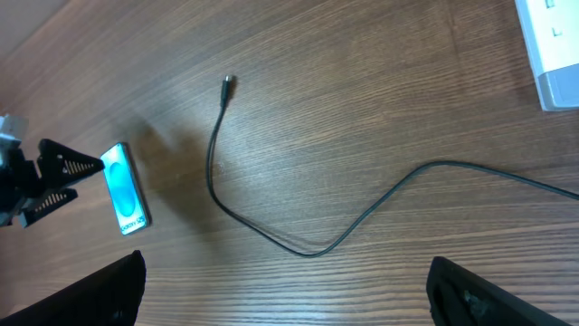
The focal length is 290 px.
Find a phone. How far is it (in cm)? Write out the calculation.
Pixel: (129, 205)
Opposite edges: (112, 148), (136, 230)
Apparent size = √((136 - 112)² + (230 - 148)²) = 85 px
Real size ≈ 14.2 cm
Distance from the camera = focal length · real size / apparent size = 290 · 14.2 / 85 = 48.4 cm
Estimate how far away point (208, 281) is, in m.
0.414
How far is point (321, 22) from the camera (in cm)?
32.6
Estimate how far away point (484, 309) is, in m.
0.068
